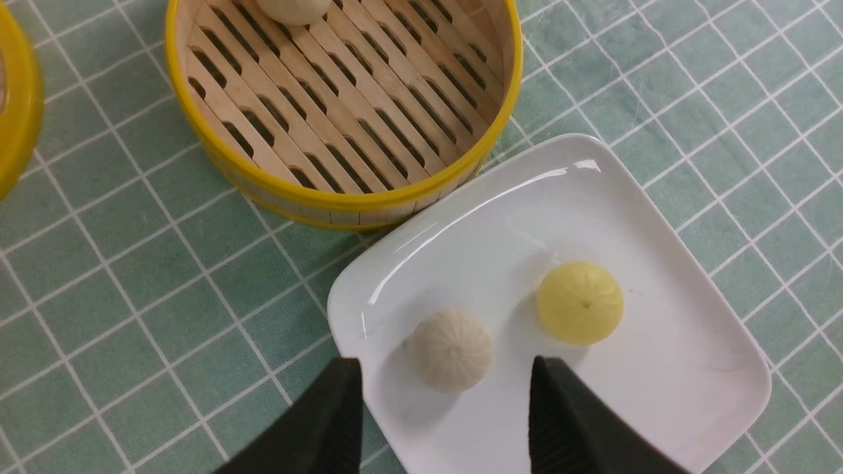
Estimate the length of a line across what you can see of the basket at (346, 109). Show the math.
Physical span ≈ 19.4 cm
Endpoints: (186, 114), (509, 114)
Apparent span = 509 - 186 = 323 px
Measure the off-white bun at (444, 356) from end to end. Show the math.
Physical span ≈ 5.0 cm
Endpoints: (421, 380), (479, 322)
Apparent span = sqrt((479 - 421)^2 + (380 - 322)^2) = 82 px
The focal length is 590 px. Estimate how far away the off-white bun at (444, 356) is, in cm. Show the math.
Depth = focal length * physical span / apparent span = 590 * 5.0 / 82 = 36.0 cm
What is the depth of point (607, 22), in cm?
47.2
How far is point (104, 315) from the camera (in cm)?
38.0
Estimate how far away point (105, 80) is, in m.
0.414
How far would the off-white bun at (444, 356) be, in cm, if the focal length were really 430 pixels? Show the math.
Depth = focal length * physical span / apparent span = 430 * 5.0 / 82 = 26.2 cm
